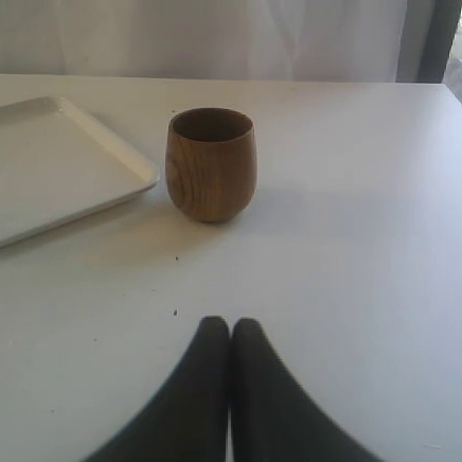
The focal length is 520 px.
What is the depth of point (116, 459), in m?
0.07
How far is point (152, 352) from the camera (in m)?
0.34
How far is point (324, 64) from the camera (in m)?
0.75
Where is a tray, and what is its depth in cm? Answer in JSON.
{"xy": [24, 170], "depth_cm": 52.4}
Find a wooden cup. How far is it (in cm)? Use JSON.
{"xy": [211, 164], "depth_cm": 41.9}
